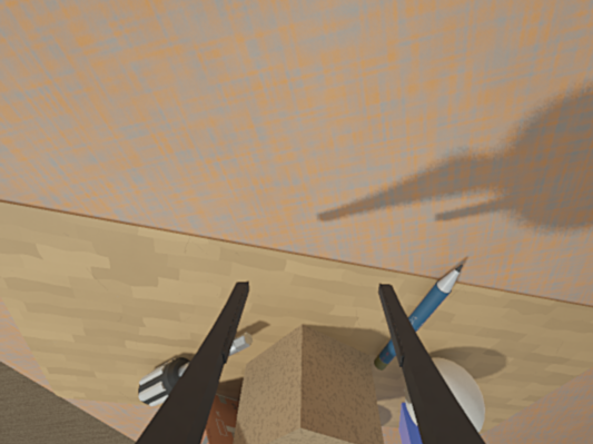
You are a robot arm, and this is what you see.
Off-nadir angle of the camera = 39 deg
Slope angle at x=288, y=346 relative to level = 90 deg
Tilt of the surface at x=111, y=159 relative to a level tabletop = 0 deg
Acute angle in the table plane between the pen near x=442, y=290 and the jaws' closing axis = 74 deg
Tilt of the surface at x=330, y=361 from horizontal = 90 deg
